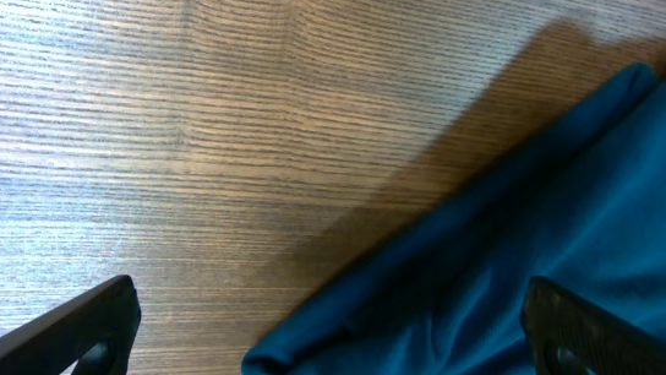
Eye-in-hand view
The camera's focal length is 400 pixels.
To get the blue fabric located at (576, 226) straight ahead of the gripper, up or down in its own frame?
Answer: down
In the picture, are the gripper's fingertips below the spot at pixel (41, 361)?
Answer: no
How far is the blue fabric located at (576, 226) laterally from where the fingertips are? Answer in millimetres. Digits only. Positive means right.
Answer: +108
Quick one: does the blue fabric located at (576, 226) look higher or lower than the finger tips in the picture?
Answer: higher
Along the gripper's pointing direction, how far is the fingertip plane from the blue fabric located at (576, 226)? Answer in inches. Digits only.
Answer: 2.9
